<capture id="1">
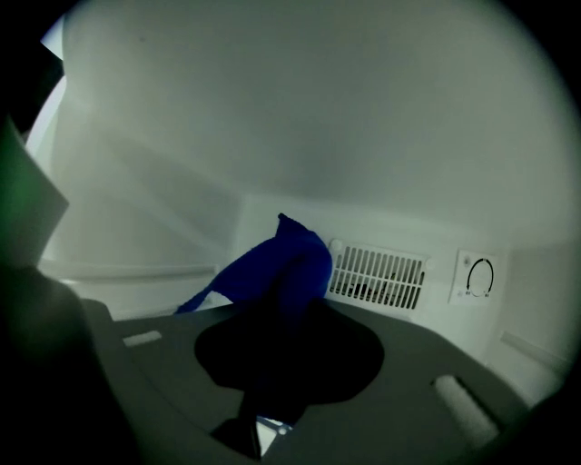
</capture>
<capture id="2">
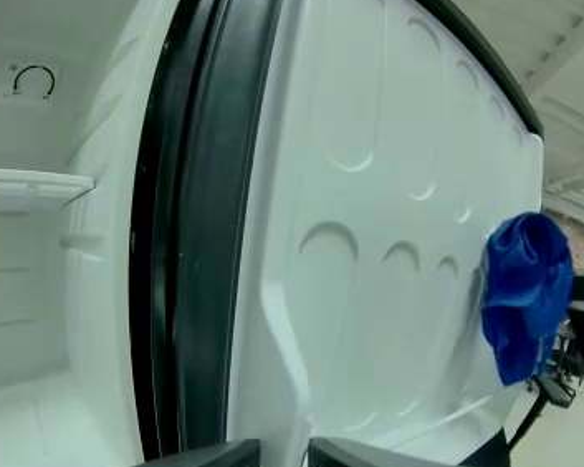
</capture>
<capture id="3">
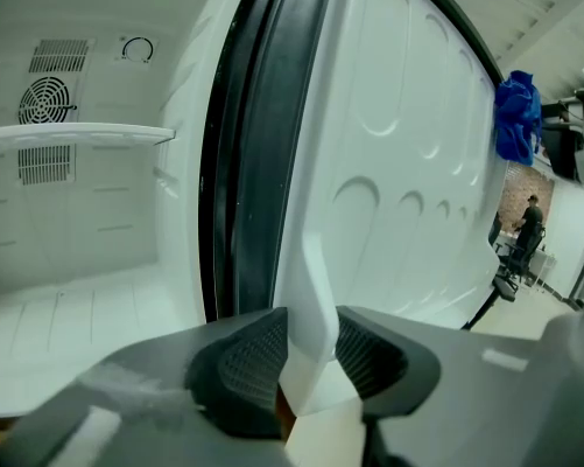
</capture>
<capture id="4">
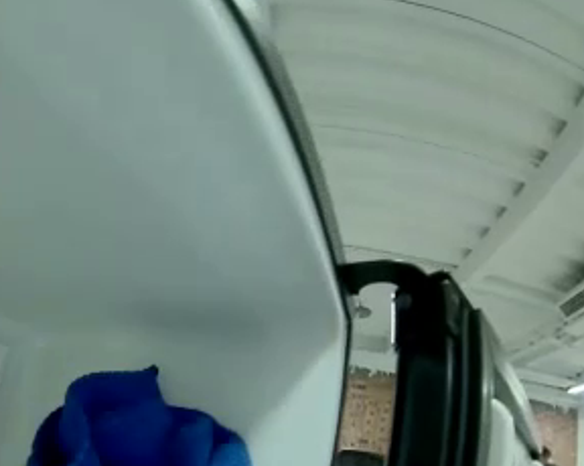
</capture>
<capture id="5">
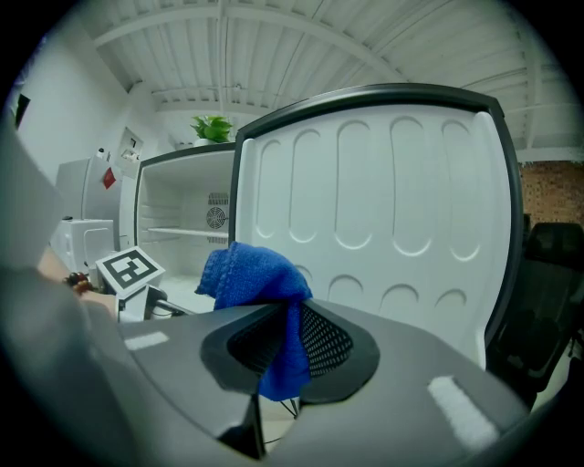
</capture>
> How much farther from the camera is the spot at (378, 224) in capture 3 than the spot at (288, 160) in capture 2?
0.023 m
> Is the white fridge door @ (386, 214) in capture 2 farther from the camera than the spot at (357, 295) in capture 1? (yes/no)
yes
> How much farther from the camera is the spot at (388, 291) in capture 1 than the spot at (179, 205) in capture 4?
0.034 m
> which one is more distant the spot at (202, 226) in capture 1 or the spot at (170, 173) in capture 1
the spot at (202, 226) in capture 1
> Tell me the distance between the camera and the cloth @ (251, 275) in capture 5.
0.089 m
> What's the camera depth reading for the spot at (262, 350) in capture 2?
0.092 m
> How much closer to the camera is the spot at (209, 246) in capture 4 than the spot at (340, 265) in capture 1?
0.042 m
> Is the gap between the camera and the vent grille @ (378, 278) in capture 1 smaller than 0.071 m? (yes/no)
no
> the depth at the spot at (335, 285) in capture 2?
0.141 m
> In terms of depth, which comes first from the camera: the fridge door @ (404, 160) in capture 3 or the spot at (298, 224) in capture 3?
the spot at (298, 224) in capture 3
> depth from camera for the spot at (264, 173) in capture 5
0.202 m
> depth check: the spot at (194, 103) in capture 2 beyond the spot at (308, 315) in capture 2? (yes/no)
no
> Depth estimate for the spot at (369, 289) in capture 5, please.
0.133 m
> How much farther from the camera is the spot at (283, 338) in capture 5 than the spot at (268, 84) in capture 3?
0.037 m
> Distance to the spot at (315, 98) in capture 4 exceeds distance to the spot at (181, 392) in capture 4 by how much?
1.754 m
